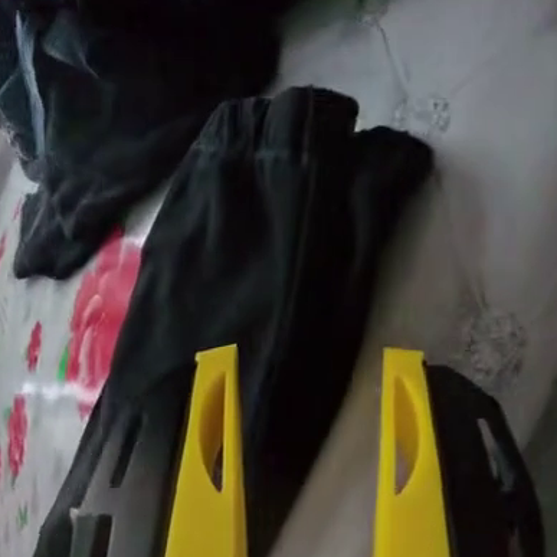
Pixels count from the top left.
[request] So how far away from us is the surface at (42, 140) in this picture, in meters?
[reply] It's 0.584m away.
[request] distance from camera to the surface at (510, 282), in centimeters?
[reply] Roughly 19.5cm from the viewpoint.
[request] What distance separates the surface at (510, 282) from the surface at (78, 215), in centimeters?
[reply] They're about 54.7cm apart.
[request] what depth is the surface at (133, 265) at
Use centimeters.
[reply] About 46.3cm from the camera.
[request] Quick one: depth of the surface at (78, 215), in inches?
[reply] Looks like 21.5in.
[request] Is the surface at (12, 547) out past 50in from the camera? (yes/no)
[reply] no
